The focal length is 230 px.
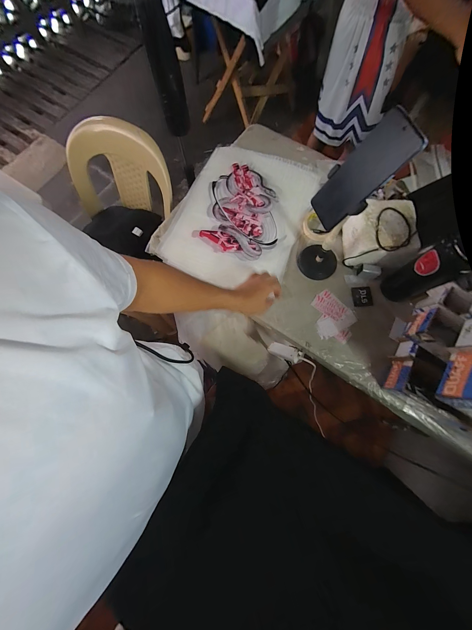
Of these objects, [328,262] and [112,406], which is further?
[328,262]

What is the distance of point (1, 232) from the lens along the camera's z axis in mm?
121

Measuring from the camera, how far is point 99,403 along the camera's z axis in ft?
0.516

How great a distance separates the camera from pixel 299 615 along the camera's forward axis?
0.387 m

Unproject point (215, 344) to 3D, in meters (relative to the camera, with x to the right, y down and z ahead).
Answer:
(-0.083, 0.117, 0.902)

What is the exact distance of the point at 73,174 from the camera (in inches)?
35.91

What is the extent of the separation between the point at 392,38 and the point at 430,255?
83.6 centimetres

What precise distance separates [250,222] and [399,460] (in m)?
1.015

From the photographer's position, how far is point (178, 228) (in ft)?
2.280

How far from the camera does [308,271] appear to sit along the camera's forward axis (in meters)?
0.653

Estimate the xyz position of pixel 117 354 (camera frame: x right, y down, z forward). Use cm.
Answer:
(-9.3, 3.1, 17.8)

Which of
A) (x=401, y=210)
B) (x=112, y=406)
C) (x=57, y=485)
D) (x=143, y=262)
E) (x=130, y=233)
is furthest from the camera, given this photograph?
(x=130, y=233)

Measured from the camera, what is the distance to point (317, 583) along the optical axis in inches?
16.41

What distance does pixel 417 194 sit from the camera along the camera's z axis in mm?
1034

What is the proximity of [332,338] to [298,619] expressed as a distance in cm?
52.4

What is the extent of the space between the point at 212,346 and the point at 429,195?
1183 millimetres

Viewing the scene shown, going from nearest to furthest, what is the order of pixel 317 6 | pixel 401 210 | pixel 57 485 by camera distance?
pixel 57 485 < pixel 401 210 < pixel 317 6

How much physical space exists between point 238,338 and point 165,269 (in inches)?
22.47

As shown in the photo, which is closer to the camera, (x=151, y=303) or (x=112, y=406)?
(x=112, y=406)

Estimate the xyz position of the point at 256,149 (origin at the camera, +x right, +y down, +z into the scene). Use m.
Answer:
(0.072, -0.577, 0.793)

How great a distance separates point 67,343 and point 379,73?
4.289 ft

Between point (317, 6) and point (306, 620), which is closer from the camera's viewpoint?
point (306, 620)

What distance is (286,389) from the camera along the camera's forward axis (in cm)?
128.5
